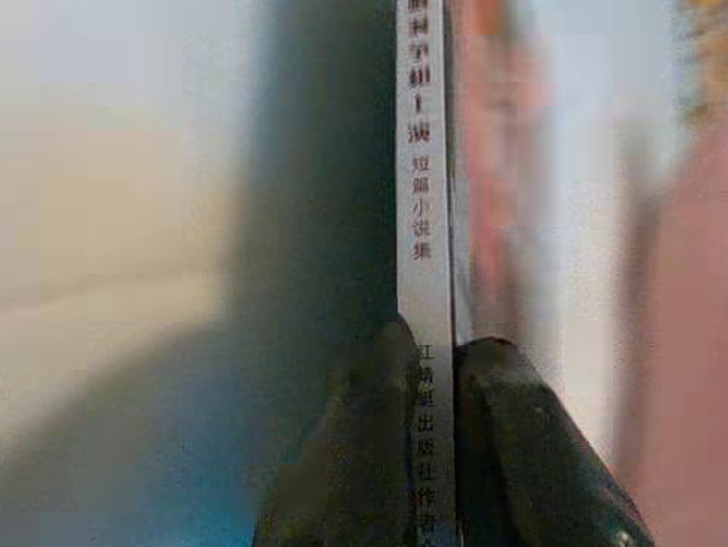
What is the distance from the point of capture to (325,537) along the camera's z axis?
0.194 feet

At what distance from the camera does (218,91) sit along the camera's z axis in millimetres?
108

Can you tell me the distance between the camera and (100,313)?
8.7cm

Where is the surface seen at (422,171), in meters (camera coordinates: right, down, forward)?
(0.009, -0.016, 0.096)

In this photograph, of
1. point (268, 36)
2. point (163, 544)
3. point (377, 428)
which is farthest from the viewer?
point (268, 36)

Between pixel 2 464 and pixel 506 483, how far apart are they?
6.1cm

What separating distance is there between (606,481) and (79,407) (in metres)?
0.07

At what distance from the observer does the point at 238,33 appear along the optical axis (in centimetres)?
11.2

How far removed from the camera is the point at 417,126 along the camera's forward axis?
0.10 meters

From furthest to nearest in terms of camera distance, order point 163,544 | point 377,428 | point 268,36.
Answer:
point 268,36 > point 163,544 > point 377,428

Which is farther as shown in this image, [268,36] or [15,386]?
[268,36]

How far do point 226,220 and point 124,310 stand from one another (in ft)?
0.08

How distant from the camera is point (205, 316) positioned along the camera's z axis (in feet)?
0.33

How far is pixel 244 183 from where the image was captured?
110mm

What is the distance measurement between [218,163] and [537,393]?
66mm

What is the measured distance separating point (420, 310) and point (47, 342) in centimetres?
5.1

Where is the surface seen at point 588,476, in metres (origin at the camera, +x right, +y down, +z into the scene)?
(0.024, 0.022, 0.063)

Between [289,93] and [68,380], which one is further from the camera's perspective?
[289,93]

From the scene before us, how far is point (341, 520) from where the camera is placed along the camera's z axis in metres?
0.06

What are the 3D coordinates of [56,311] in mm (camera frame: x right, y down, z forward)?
(-41, 5, 82)

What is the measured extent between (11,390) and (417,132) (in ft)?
0.22

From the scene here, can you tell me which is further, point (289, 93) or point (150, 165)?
point (289, 93)

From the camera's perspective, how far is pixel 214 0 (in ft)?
0.36
